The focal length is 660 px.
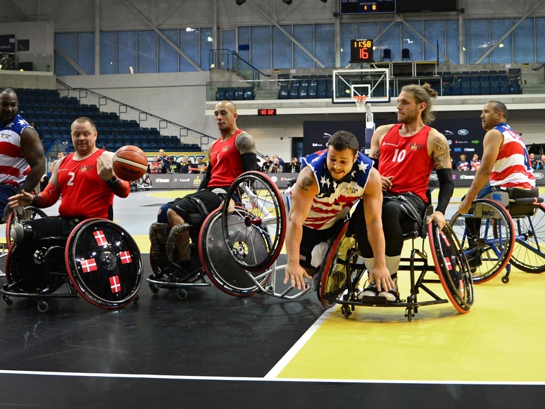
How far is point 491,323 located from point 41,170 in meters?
3.74

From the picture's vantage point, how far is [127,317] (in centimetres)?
444

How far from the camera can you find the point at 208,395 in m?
2.83

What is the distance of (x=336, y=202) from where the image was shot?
13.5ft

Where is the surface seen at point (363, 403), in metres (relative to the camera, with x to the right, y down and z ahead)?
(0.37, 0.82, 2.72)

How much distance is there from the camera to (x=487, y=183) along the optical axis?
6469 mm

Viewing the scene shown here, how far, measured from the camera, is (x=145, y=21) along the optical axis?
98.8 ft

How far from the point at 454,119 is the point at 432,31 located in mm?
4503

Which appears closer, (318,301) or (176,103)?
(318,301)

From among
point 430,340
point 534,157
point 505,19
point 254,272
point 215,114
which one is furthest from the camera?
point 505,19

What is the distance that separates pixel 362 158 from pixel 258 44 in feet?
87.5

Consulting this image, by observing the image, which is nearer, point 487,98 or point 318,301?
point 318,301

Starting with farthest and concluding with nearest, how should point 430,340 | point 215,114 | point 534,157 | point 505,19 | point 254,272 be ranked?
point 505,19, point 534,157, point 215,114, point 254,272, point 430,340

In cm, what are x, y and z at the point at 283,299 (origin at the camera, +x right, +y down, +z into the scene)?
(8, 72, 500)

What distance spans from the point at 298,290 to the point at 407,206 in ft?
4.64

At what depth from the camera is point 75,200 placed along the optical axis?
496cm

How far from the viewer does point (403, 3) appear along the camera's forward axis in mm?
28087

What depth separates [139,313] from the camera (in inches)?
180

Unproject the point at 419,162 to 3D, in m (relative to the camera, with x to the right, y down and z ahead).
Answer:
(1.02, -0.29, 4.57)

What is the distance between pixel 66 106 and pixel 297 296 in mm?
26266

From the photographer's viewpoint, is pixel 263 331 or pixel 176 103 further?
pixel 176 103

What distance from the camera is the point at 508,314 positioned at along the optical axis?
14.4ft

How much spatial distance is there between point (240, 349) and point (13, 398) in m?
1.24
